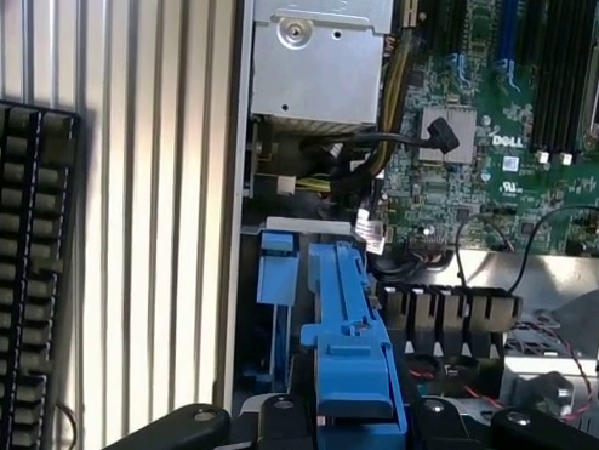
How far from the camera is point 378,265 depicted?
0.401 meters

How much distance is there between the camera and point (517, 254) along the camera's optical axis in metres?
0.414

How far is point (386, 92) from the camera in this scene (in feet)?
1.012

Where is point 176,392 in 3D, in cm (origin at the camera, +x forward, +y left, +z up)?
(43.2, 11.2, -15.3)

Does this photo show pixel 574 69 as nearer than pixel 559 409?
No

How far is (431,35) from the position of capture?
37.9 centimetres

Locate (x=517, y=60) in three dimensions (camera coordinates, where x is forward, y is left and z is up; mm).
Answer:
(386, -178, 135)

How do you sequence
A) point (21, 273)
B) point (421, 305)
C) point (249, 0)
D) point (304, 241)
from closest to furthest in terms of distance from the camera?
point (249, 0)
point (304, 241)
point (421, 305)
point (21, 273)

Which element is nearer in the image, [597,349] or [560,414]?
[560,414]

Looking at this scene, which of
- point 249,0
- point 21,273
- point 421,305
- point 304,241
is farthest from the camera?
point 21,273

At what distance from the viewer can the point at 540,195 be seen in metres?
0.406

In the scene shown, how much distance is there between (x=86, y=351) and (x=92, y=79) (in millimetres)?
234

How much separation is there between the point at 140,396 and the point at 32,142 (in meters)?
0.235

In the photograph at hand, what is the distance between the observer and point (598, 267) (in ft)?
1.393

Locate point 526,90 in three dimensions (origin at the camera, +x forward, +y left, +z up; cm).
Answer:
(39.2, -18.9, 11.2)

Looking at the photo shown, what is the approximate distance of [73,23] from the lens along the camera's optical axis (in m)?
0.386

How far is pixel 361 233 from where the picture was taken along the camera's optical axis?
339mm

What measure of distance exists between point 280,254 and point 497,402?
207 millimetres

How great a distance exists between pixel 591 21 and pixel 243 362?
382mm

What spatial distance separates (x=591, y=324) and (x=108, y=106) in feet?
1.367

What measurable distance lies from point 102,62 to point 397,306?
11.89 inches

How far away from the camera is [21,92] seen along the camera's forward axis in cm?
39.0

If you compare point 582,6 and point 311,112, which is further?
point 582,6
